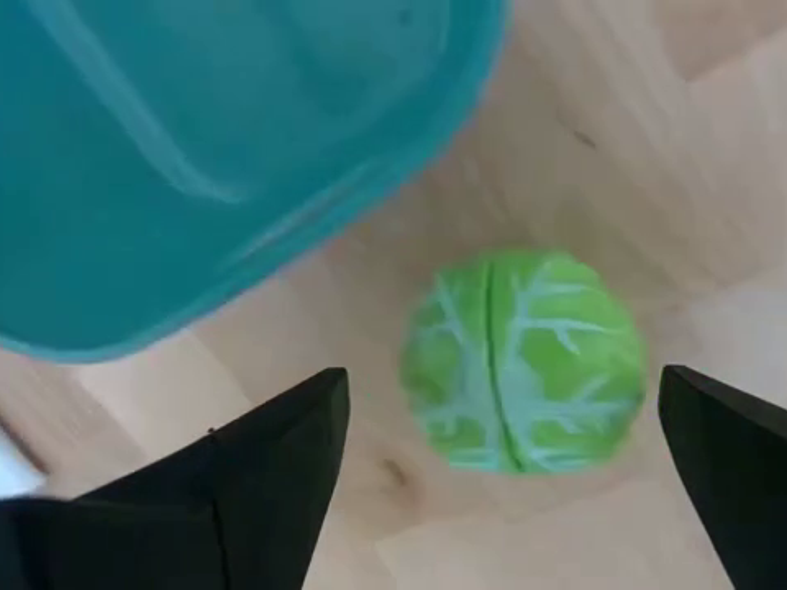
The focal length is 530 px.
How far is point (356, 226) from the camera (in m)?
0.13
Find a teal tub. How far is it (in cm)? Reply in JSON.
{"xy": [166, 136], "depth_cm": 12.3}
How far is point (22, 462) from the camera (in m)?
0.17
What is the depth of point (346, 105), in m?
0.12
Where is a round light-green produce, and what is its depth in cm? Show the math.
Pixel: (523, 354)
Edges: (402, 362), (643, 362)
Apparent span = 643 − 402 = 241 px
True span ≈ 5.2 cm
Distance = focal length × true span / apparent span = 530 × 5.2 / 241 = 11.4 cm
